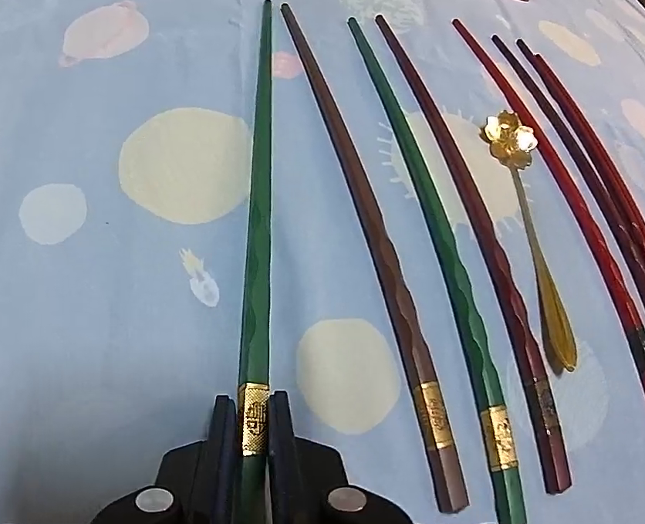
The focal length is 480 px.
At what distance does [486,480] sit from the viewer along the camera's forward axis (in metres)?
0.128

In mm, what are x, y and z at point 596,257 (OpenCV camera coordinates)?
(122, -3, 185)

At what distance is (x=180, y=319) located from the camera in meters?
0.133

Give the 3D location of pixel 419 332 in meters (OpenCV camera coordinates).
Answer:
(0.031, 0.022, 0.146)

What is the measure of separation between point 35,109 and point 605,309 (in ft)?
0.813

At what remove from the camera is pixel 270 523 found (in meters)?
0.109

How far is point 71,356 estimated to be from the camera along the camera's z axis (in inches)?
4.69

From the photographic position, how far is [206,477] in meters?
0.079

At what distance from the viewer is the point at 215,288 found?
140mm

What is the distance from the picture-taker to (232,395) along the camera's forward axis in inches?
4.94

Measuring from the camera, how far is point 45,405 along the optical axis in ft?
0.362

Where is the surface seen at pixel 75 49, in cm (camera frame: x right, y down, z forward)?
(-11.1, -10.1, 18.3)

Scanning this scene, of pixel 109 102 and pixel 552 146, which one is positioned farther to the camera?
pixel 552 146

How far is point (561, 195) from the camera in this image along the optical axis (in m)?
0.199

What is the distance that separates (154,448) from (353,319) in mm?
70

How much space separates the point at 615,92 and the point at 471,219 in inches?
8.17

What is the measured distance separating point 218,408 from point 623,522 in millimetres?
151

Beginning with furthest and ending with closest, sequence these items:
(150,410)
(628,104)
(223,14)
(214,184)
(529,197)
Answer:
1. (628,104)
2. (223,14)
3. (529,197)
4. (214,184)
5. (150,410)

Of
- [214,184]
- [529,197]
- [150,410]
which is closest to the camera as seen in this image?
[150,410]

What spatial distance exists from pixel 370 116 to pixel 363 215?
0.055 m

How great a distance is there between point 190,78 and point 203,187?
6.0 cm

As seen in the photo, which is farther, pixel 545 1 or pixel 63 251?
pixel 545 1

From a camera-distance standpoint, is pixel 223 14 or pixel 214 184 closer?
pixel 214 184
